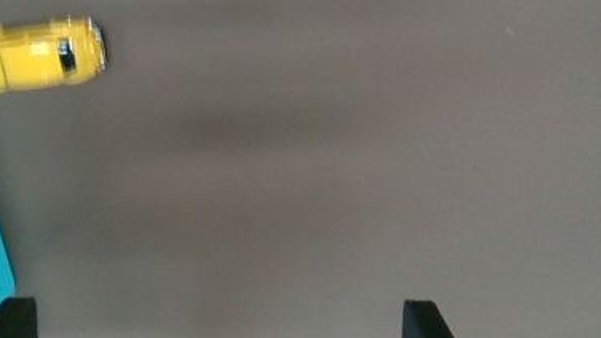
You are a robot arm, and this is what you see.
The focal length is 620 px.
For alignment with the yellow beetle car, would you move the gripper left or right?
left
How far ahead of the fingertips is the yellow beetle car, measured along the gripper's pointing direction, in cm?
around 30.4 cm
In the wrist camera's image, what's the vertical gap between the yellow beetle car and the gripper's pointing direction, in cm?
up: 5.6 cm
